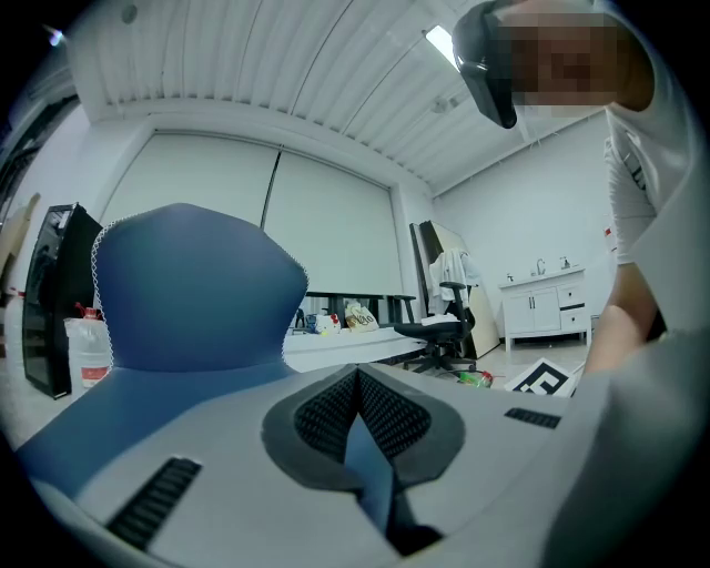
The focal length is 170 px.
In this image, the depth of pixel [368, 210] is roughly 2.22 m.
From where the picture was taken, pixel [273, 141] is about 1.59 m away.
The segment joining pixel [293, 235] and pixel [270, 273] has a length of 1.39 m.
